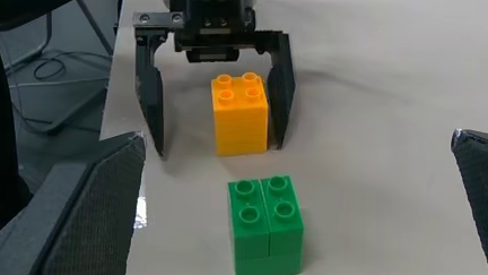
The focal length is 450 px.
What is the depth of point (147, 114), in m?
0.26
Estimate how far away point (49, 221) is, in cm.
6.3
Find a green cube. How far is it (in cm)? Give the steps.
Position in the image: (262, 224)
Endpoints: (232, 231), (303, 225)
Size in the image = sqrt((303 - 232)**2 + (231 - 225)**2) = 71 px
Actual size ~ 2.9 cm
Distance = focal length * actual size / size in the image = 450 * 2.9 / 71 = 18.4 cm
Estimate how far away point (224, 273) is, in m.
0.21
